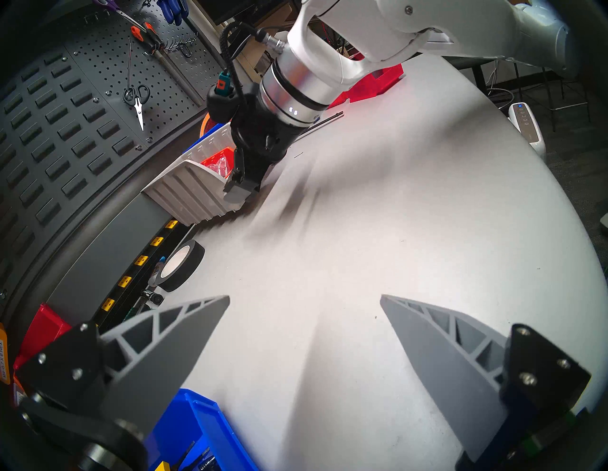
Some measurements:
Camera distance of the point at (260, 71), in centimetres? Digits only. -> 106.4
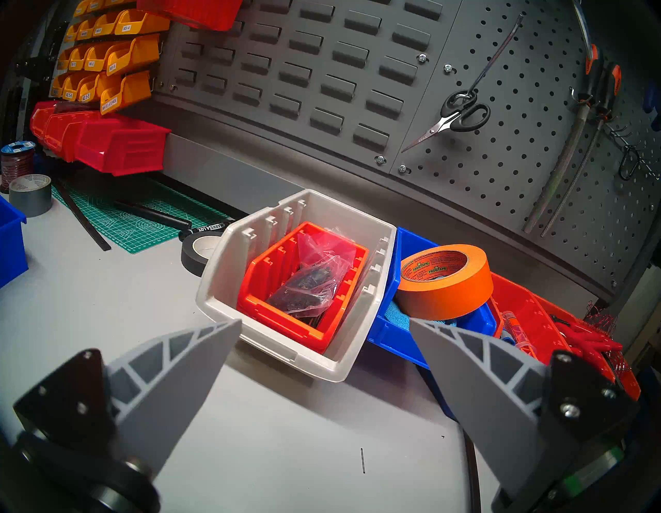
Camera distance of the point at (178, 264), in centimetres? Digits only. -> 37.3
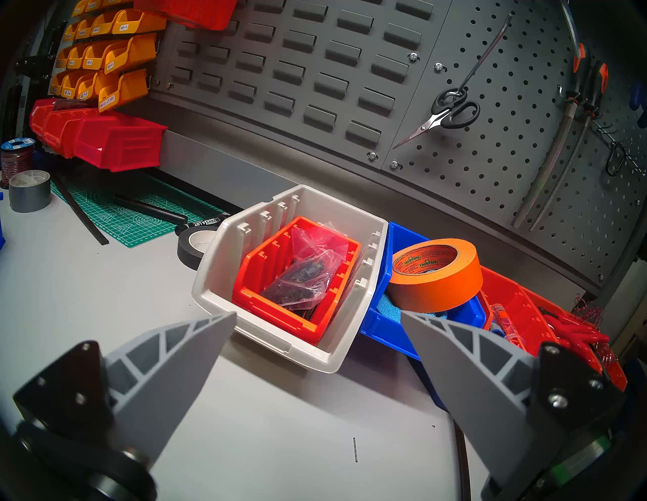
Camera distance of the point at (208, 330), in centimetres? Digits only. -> 8.7
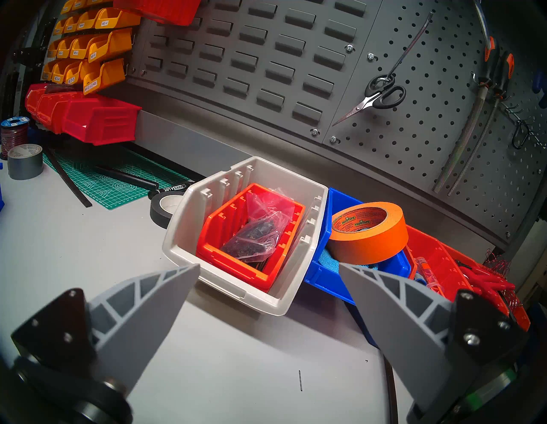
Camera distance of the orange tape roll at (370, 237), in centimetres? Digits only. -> 23.3
